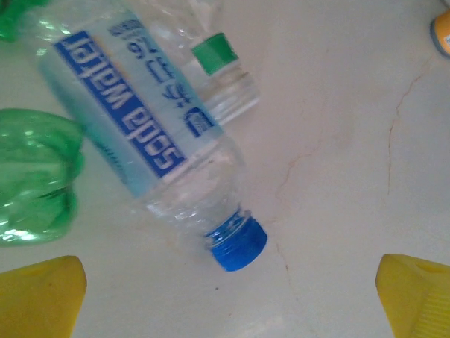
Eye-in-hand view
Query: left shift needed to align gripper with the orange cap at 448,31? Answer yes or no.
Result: no
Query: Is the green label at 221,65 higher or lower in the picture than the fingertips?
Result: higher
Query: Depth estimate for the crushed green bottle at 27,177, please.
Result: 4.6 in
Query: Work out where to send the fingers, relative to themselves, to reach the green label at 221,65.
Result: 0.2 in left, 1.9 in up, 4.5 in forward
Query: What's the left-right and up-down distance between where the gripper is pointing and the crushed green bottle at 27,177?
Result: 3.2 in left, 0.6 in up
